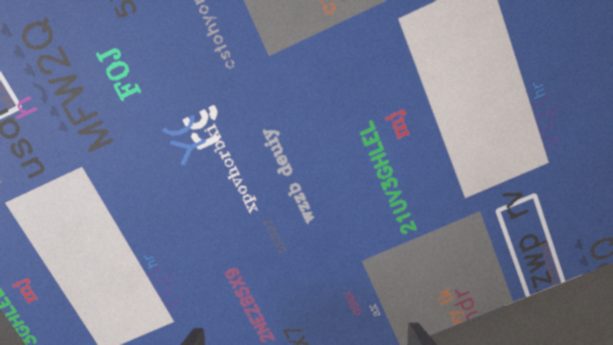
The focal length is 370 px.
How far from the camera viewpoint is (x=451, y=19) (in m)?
0.116

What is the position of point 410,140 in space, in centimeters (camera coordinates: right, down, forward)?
(3.4, -1.1, 12.4)

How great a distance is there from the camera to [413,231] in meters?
0.131

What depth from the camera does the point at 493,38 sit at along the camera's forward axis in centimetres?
11.8

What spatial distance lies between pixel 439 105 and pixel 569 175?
0.170ft

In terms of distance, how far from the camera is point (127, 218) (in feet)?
0.421

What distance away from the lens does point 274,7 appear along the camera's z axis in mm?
115

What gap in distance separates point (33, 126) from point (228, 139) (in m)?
0.063

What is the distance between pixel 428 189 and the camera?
0.128 m

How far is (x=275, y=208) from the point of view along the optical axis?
128mm

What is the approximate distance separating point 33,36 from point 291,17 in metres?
0.080

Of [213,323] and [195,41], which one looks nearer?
[195,41]

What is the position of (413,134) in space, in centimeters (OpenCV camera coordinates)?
(3.5, -1.2, 12.4)

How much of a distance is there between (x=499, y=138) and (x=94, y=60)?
133mm

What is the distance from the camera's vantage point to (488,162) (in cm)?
12.6
